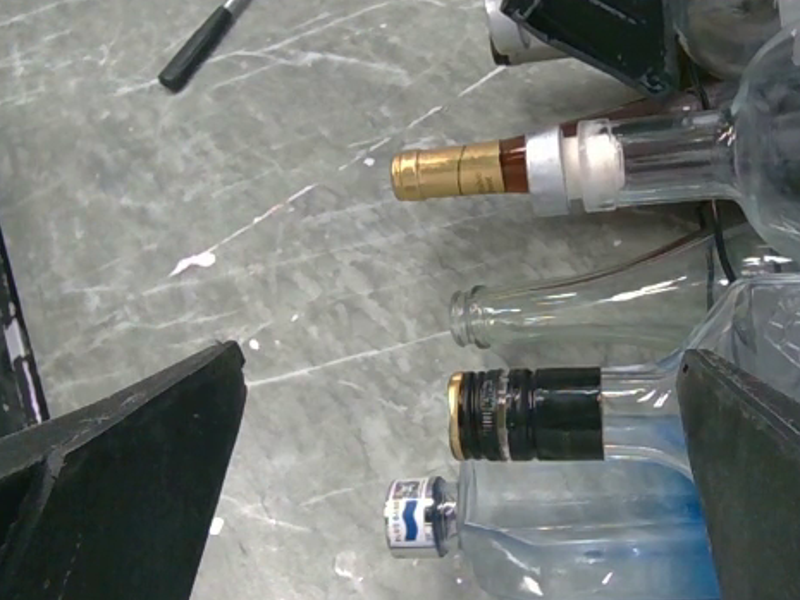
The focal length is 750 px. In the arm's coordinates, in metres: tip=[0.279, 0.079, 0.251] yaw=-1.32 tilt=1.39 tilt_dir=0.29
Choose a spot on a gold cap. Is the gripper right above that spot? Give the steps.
Gold cap: at (448, 172)
Going straight down, the gripper lands at: (557, 523)
Offset right in the image ≈ -0.053 m
Offset up in the image ≈ 0.191 m
Image right, in the arm's axes = (cos(yaw), sin(yaw)) = (cos(-1.32), sin(-1.32)) = (0.248, -0.969)
Image up, in the arm's axes = (-sin(yaw), cos(yaw)) = (0.969, 0.248)
Move = offset right × image right + offset up × image up = -0.053 × (0.248, -0.969) + 0.191 × (0.969, 0.248) = (0.172, 0.099) m
New position = tip + move = (0.279, 0.079) + (0.172, 0.099) = (0.451, 0.178) m
Length of the move = √(0.172² + 0.099²) = 0.198 m
Lined up (within 0.02 m)? 0.198 ≥ 0.02, so no
